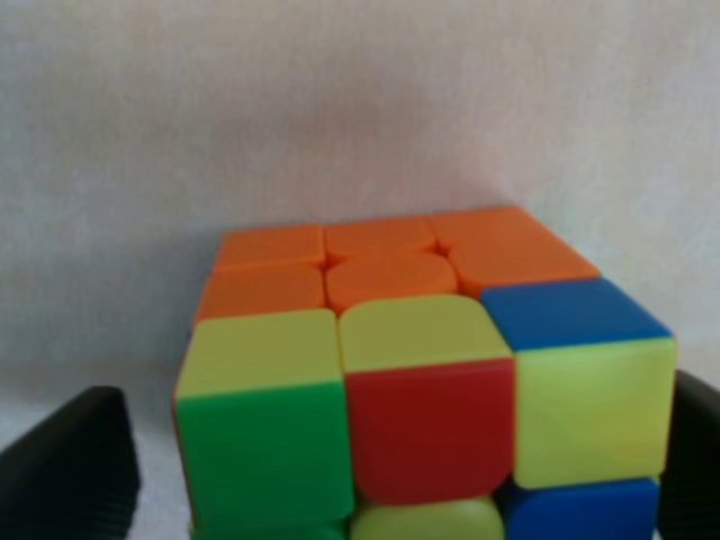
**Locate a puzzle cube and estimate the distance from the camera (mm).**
(416, 394), 82 millimeters

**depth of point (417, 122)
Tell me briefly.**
Point (417, 122) lies at roughly 120 millimeters from the camera.

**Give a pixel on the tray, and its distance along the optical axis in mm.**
I'd need a view that shows the tray, and this one doesn't.

